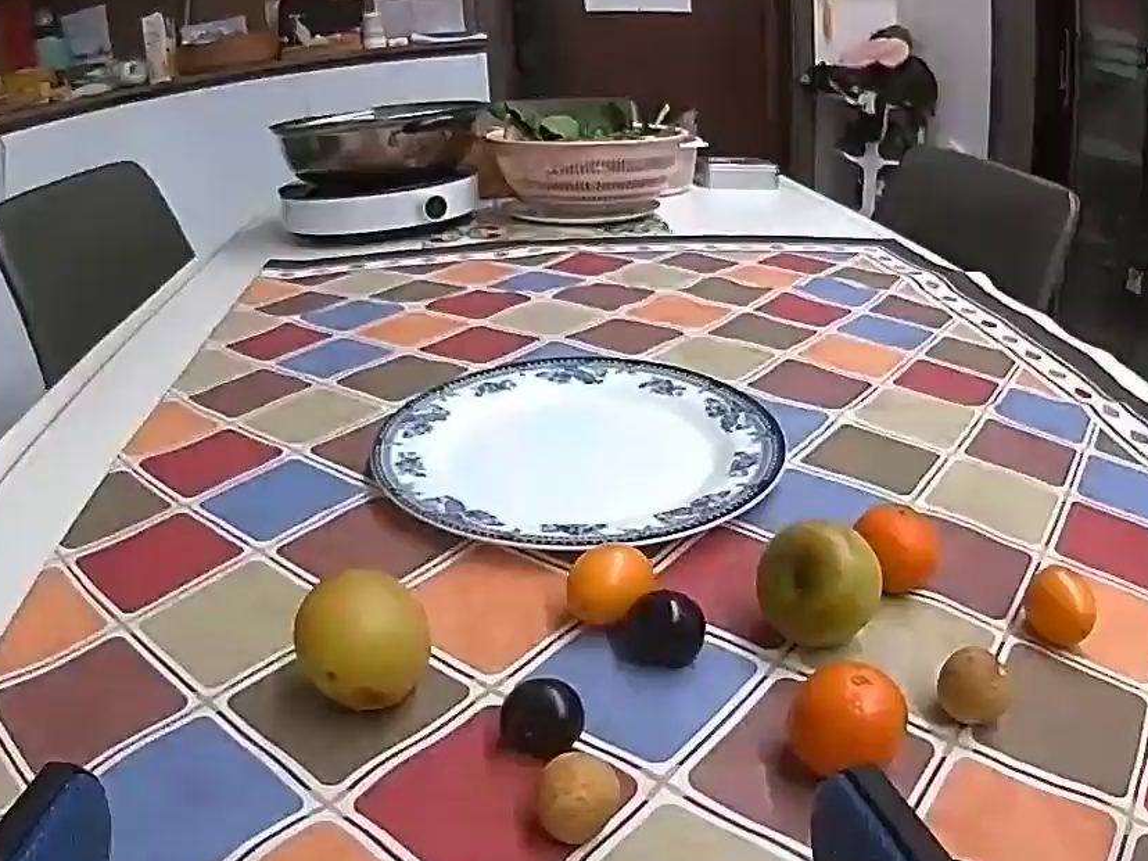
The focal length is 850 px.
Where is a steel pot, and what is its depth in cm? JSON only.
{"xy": [380, 171], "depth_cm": 94.0}
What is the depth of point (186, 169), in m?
2.002
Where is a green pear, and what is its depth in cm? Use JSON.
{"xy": [818, 584], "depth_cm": 29.2}
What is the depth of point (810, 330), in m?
0.620
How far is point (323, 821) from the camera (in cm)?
26.3
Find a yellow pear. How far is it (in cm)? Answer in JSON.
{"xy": [361, 639], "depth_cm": 28.6}
